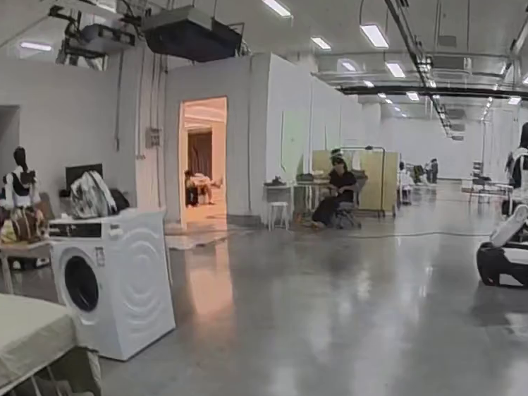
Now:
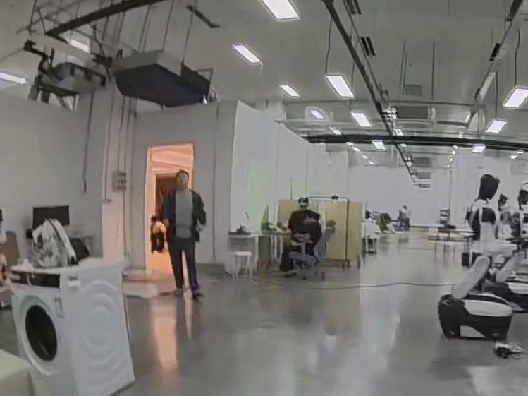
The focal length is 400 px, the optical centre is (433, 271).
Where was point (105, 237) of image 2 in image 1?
[139, 192]
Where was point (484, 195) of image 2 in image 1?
[525, 143]
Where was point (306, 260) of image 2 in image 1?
[341, 210]
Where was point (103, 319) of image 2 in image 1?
[145, 267]
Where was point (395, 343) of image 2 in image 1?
[434, 289]
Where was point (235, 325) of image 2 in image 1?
[272, 274]
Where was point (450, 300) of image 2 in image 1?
[489, 248]
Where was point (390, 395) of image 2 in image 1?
[433, 339]
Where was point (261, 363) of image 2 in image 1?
[302, 308]
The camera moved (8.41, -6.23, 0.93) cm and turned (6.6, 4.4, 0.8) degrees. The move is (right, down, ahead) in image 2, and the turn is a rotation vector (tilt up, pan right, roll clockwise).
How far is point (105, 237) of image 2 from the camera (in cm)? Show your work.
Same point in image 1: (139, 192)
Lens distortion: too large to triangulate
Depth by eye ~ 544.5 cm
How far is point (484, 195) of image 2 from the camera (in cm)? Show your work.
Same point in image 1: (525, 143)
Lens distortion: too large to triangulate
Depth by eye ~ 378.3 cm
